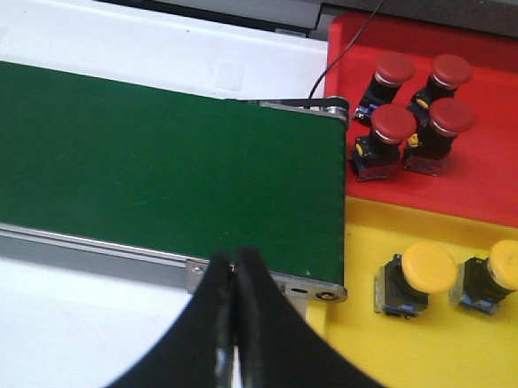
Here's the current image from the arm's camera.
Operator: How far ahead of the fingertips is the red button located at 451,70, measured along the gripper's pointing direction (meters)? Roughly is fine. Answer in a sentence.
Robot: Along the tool axis, the red button located at 451,70 sits beyond the tool tip by 0.32 m.
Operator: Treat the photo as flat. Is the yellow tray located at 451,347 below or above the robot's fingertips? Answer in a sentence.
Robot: In the photo, the yellow tray located at 451,347 is below the robot's fingertips.
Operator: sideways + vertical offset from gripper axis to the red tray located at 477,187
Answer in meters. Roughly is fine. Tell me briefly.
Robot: Move 0.24 m to the right and 0.10 m down.
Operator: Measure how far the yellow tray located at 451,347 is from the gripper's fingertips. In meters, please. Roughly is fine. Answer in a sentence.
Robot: The distance from the fingertips to the yellow tray located at 451,347 is 0.31 m.
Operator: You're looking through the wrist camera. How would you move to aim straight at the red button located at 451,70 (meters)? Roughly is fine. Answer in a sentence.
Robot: Pointing the fingers straight at the red button located at 451,70 calls for a shift of 0.20 m to the right and 0.01 m up.
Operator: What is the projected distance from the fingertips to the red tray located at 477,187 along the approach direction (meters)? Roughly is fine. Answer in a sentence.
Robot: Depth-wise, along the approach, the red tray located at 477,187 lies in front of the fingers by 0.30 m.
